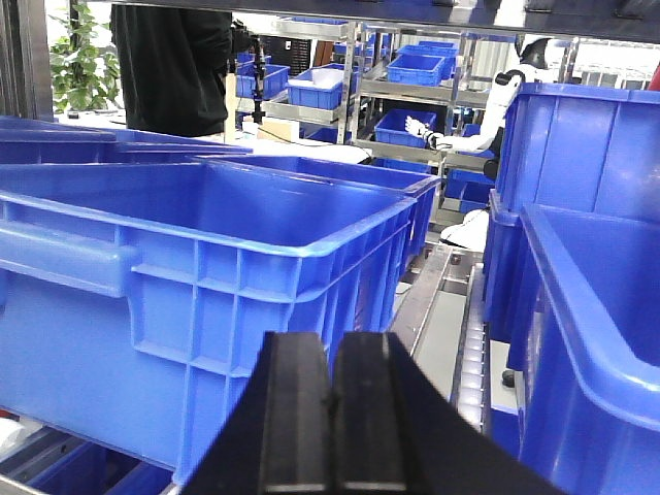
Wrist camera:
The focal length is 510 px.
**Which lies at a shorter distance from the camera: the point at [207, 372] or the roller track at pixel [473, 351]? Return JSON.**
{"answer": "point at [207, 372]"}

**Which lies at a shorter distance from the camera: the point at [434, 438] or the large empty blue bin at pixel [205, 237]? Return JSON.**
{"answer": "point at [434, 438]"}

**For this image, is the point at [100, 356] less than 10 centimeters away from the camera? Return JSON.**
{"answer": false}

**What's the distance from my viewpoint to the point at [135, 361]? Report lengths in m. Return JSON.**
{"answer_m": 0.308}

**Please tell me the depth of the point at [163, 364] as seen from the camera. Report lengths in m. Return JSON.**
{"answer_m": 0.302}

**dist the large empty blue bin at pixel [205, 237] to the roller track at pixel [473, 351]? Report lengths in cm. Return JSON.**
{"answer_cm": 43.4}

